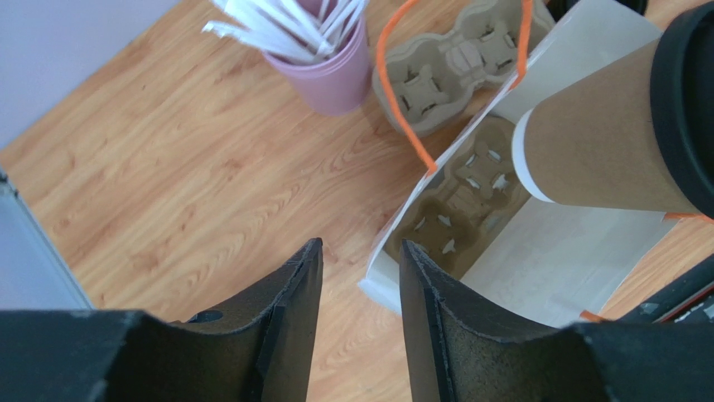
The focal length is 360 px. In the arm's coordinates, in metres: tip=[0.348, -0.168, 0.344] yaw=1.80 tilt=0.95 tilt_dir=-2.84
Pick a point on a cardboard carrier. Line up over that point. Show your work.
Cardboard carrier: pixel (581, 252)
Going straight down, the gripper lands at: (390, 236)
Error right in the image ≈ 0.145 m
Error up in the image ≈ -0.007 m
Image right, in the arm's axes = (cos(yaw), sin(yaw)) = (cos(1.80), sin(1.80)) = (-0.227, 0.974)
Image up, in the arm's axes = (-sin(yaw), cos(yaw)) = (-0.974, -0.227)
Move = error right × image right + error up × image up = 0.145 × (-0.227, 0.974) + (-0.007) × (-0.974, -0.227) = (-0.026, 0.143) m
Target = tip + move = (0.348, -0.168) + (-0.026, 0.143) = (0.322, -0.025) m
Length of the move = √((-0.026)² + 0.143²) = 0.145 m
Lined up before moving (within 0.02 m)? 0.145 ≥ 0.02, so no
